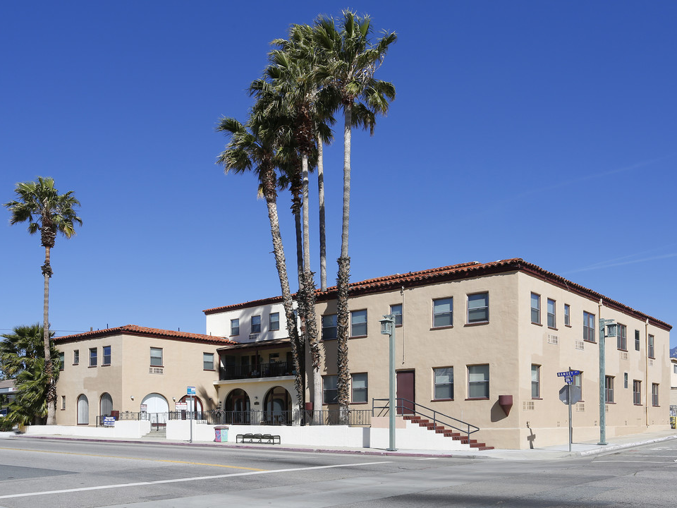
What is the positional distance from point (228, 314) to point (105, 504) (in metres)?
37.4

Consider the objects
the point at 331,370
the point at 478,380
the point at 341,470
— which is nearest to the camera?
the point at 341,470

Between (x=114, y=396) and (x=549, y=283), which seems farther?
(x=114, y=396)

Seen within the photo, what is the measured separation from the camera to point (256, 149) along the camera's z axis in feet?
121

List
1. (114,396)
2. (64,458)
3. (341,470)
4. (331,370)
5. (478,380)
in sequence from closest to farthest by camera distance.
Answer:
(341,470) → (64,458) → (478,380) → (331,370) → (114,396)

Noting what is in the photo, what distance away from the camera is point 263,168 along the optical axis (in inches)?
1454

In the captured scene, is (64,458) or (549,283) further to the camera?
(549,283)

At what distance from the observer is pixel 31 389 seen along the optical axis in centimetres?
4883

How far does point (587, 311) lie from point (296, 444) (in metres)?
15.8

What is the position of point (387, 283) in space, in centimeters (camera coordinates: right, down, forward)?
(232, 142, 3404)

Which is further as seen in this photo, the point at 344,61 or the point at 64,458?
the point at 344,61

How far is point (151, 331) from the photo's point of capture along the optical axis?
149 feet

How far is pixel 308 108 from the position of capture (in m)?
34.8

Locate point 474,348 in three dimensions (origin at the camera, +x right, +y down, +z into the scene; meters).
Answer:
(5.76, 4.03, 30.55)

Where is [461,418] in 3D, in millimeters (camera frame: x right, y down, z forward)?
(5200, 6960, 30399)

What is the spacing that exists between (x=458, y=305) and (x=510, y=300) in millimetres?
2580

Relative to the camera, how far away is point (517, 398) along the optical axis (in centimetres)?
2880

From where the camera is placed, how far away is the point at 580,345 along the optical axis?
1362 inches

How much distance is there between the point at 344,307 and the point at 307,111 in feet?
31.7

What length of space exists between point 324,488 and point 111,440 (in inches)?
1074

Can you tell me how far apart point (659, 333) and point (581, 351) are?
15.9 metres

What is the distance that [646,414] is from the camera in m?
43.2

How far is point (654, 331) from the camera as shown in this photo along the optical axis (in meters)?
46.3
